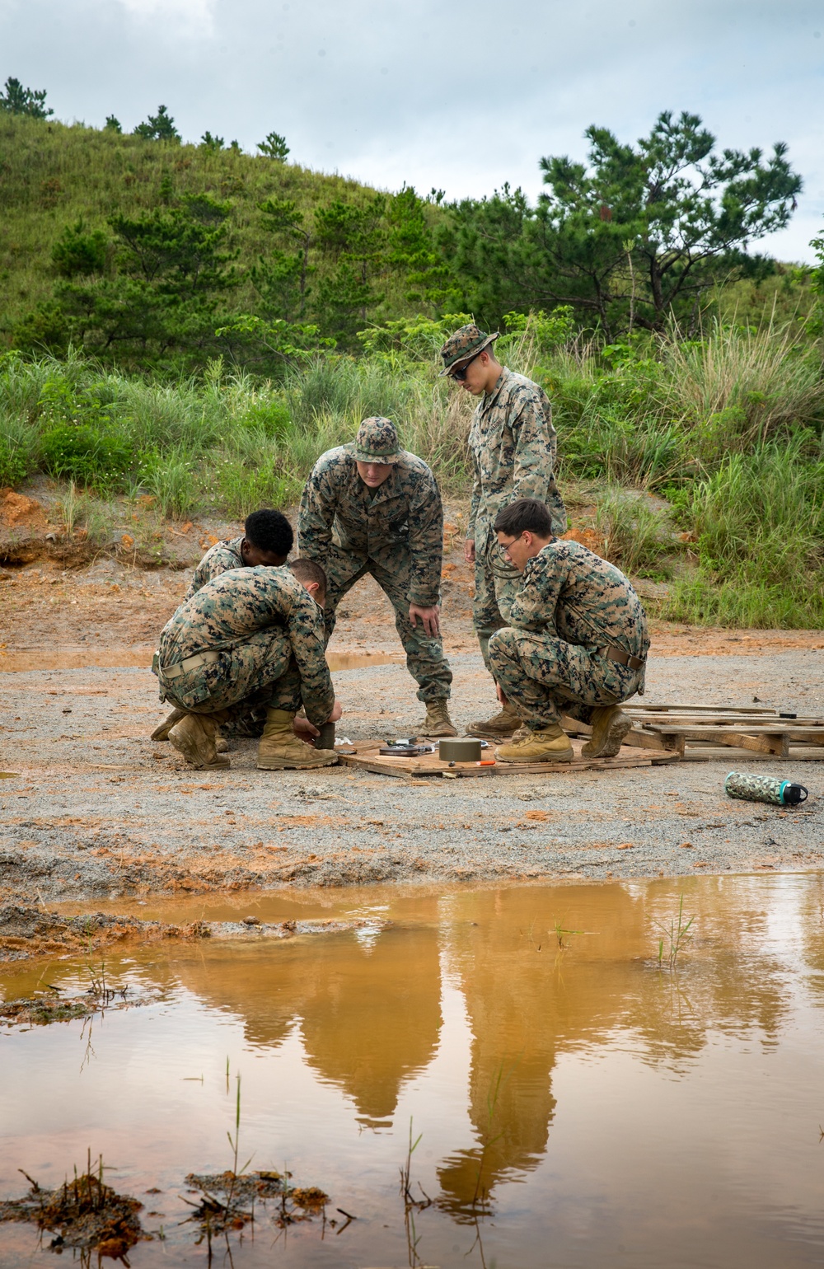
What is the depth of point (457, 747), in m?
5.844
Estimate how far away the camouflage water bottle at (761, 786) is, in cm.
515.6
